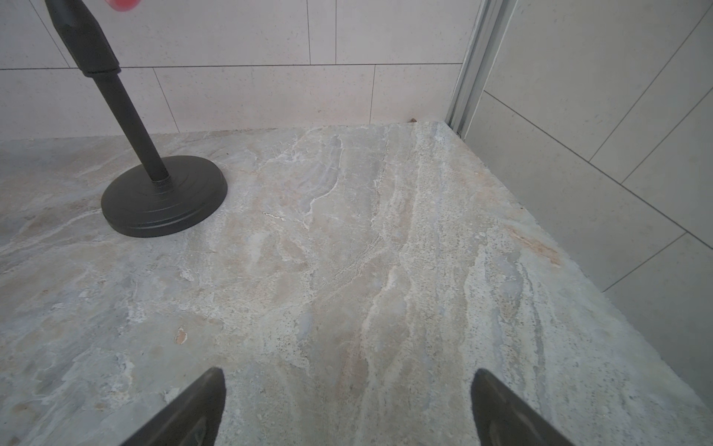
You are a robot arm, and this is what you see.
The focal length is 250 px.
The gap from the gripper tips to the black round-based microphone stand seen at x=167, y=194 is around 10.5 in.
